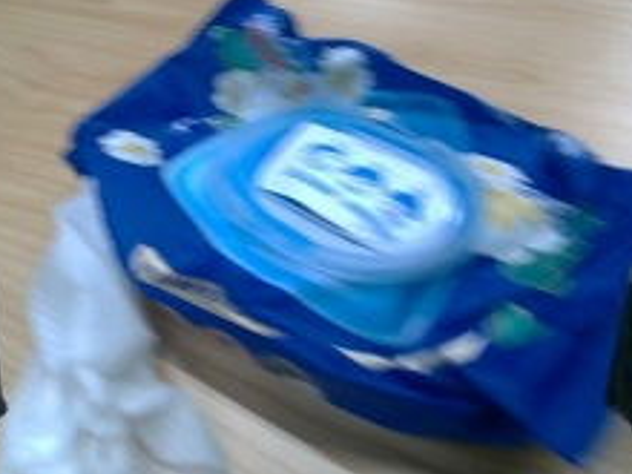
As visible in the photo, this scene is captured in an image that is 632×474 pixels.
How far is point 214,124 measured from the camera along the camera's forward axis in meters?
0.249

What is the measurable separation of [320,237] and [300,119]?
0.200ft

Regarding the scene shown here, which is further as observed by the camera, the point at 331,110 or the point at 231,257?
the point at 331,110

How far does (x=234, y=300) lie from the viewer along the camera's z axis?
0.189 meters

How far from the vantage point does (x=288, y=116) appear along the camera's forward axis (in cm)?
24.8

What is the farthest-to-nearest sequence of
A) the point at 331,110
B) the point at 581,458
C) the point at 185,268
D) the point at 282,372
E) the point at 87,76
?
1. the point at 87,76
2. the point at 331,110
3. the point at 185,268
4. the point at 282,372
5. the point at 581,458

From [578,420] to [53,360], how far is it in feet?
0.493

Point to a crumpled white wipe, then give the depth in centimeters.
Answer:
[93,417], 17.2 centimeters

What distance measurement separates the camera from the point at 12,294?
0.236m

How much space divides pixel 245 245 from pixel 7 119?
18.6 cm

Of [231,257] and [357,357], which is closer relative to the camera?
[357,357]

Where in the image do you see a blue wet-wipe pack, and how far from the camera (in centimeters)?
(386, 245), 20.2 centimeters

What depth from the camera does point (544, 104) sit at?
0.283 meters

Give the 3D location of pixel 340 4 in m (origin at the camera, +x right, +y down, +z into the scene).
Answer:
(0.013, -0.131, 0.356)

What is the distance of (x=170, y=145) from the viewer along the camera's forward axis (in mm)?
240

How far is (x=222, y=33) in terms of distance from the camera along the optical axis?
0.799ft

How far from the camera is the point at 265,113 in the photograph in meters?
0.251

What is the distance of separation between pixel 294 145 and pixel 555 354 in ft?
0.375

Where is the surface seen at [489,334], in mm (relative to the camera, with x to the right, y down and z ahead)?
(50, 29, 187)
